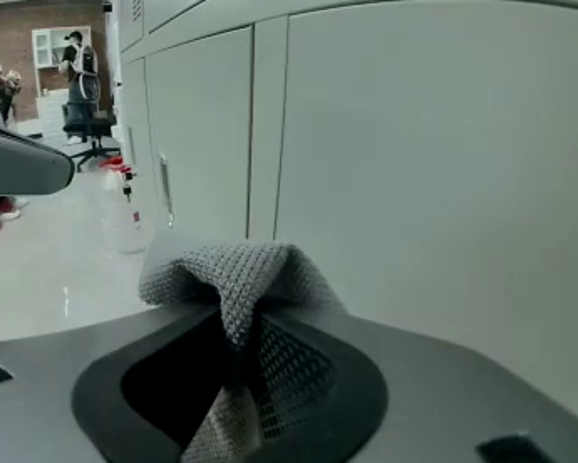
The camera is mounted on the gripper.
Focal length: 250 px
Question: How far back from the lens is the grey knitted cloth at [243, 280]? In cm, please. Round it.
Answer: 9 centimeters

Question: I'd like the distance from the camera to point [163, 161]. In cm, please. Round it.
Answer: 33 centimeters

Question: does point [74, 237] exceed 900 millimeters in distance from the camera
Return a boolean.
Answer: true

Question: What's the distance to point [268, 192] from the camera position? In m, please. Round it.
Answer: 0.16 meters

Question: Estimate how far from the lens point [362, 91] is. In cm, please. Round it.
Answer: 9 centimeters

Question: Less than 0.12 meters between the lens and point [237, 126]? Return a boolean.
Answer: false

